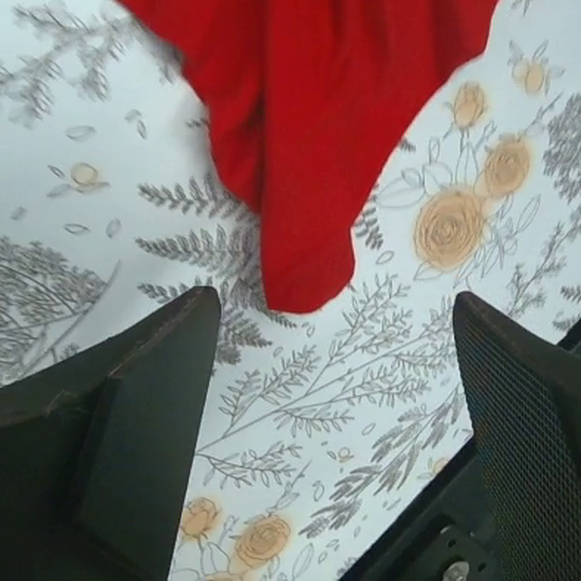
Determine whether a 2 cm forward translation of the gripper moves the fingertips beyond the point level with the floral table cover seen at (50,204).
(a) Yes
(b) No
(b)
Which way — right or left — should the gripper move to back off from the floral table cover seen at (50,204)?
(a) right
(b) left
(a)
